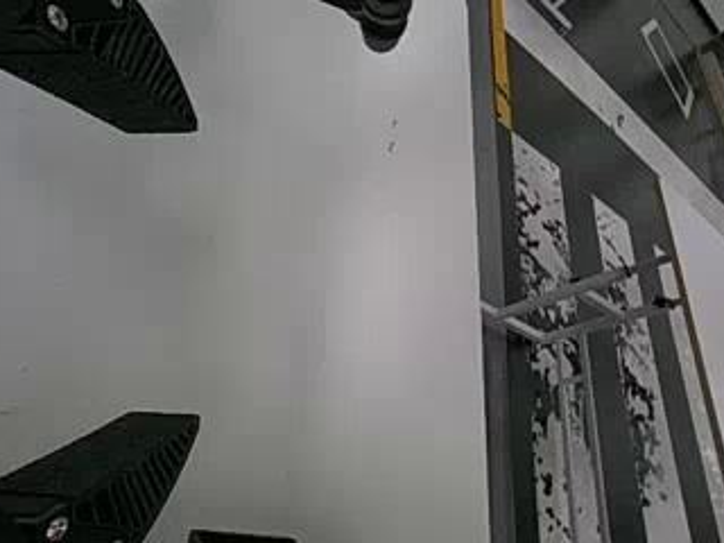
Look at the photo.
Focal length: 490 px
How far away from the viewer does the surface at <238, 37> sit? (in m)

0.46

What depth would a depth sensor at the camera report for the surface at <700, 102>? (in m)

5.83

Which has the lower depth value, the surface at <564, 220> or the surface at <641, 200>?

surface at <564, 220>

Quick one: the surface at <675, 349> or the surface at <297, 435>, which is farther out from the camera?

surface at <675, 349>

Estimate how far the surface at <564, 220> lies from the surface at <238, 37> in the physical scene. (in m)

2.26

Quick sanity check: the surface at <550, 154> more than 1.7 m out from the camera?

Yes

